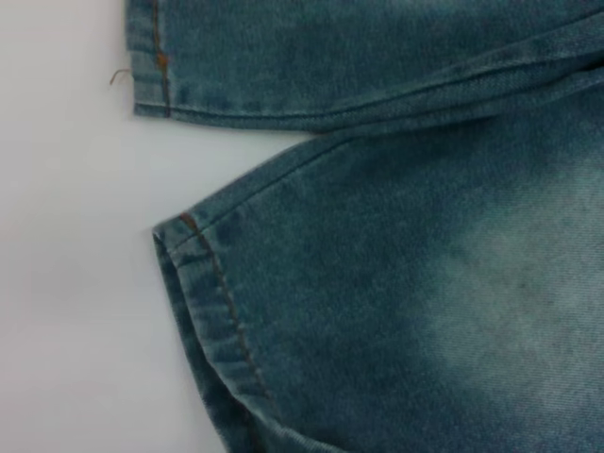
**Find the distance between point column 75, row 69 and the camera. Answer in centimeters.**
26.3 cm

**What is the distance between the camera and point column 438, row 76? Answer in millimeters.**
232 mm

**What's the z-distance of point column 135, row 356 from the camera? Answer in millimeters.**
247 mm

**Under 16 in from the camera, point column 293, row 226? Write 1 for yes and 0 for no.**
1

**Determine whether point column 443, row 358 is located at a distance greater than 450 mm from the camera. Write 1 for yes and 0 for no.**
0

